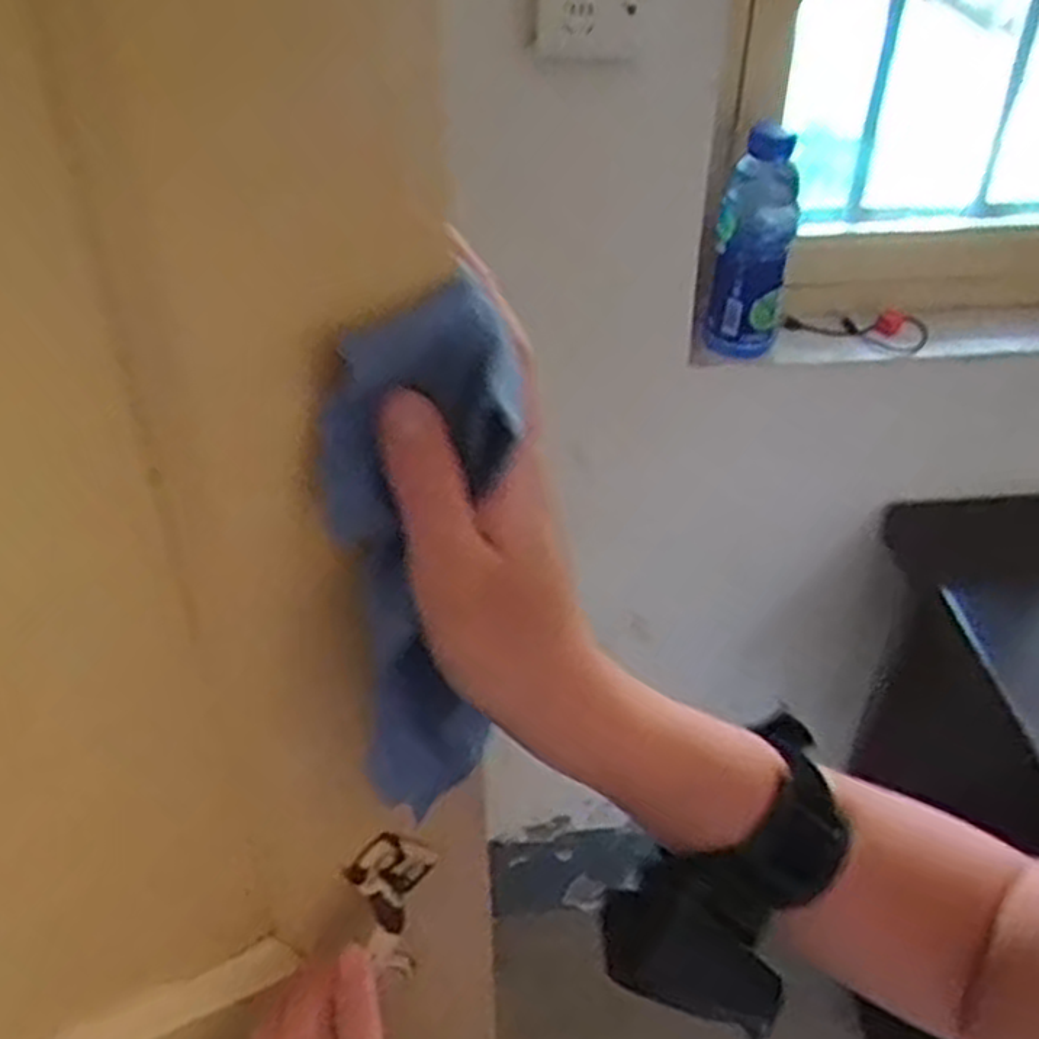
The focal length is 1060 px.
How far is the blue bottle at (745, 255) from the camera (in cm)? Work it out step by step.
Edges: (774, 122), (732, 359)
True span: about 21.4 cm
Span in the image = sqrt((774 - 732)^2 + (359 - 122)^2) = 241 px
Depth = focal length * true span / span in the image = 1060 * 21.4 / 241 = 94.1 cm
